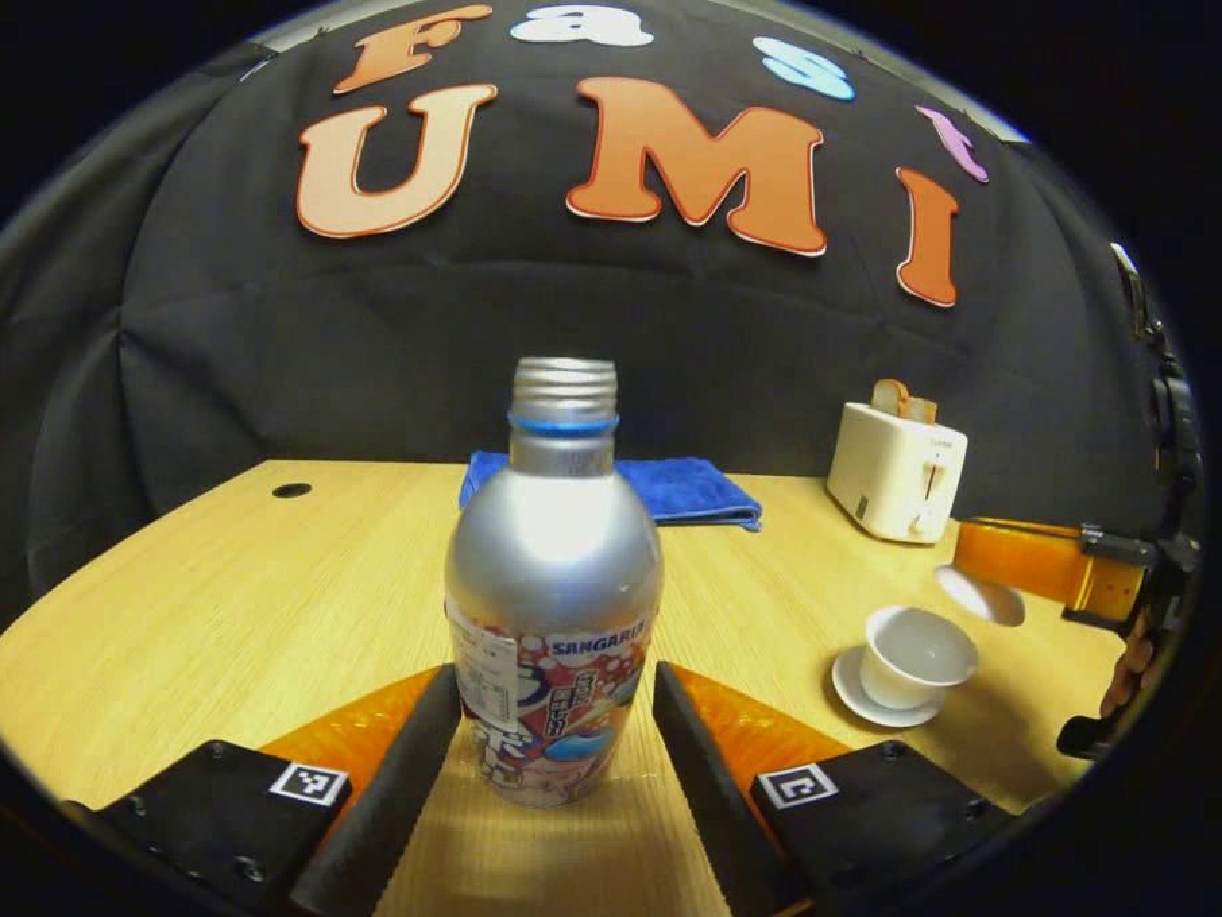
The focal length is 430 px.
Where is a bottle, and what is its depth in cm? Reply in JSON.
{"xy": [553, 571], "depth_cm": 8.8}
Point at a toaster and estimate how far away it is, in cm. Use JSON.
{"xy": [896, 469], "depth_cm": 36.2}
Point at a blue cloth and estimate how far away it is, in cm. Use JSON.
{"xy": [685, 490], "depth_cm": 44.8}
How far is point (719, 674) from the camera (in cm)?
20.5
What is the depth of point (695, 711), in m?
0.108
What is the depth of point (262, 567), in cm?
28.5
